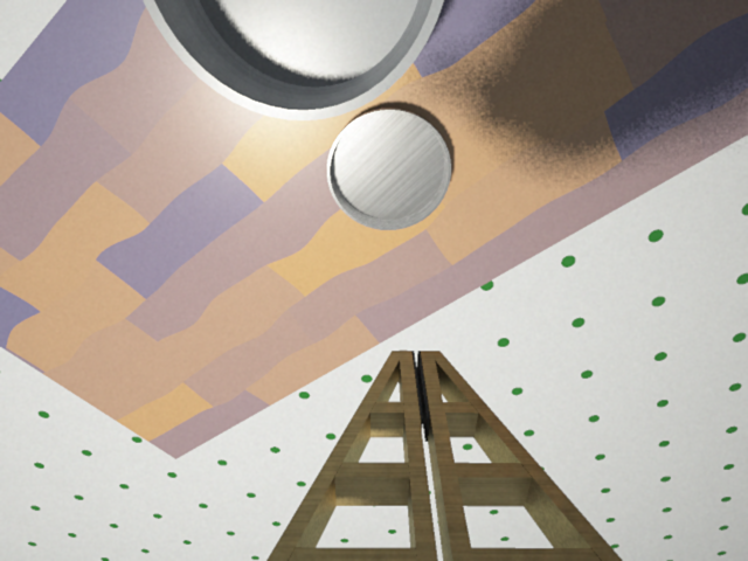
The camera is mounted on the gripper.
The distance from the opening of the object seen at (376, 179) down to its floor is 8 mm.
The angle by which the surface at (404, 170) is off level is 0°.
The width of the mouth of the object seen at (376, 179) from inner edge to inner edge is 55 mm.
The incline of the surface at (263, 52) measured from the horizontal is 0°.
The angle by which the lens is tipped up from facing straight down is 33°.
